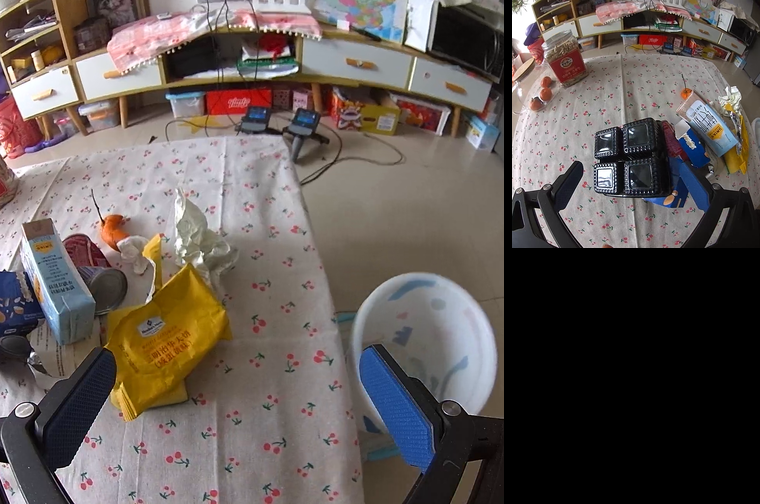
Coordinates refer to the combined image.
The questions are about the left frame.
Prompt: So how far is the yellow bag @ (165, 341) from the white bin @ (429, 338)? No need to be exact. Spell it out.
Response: Thirty-six centimetres.

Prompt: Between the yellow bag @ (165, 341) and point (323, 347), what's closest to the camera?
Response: The yellow bag @ (165, 341).

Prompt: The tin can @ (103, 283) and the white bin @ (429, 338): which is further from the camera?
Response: The white bin.

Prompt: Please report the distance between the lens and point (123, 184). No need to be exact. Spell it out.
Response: Thirty-eight centimetres.

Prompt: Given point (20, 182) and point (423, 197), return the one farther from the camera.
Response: Point (423, 197).

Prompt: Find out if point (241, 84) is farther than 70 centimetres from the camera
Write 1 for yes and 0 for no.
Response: 1

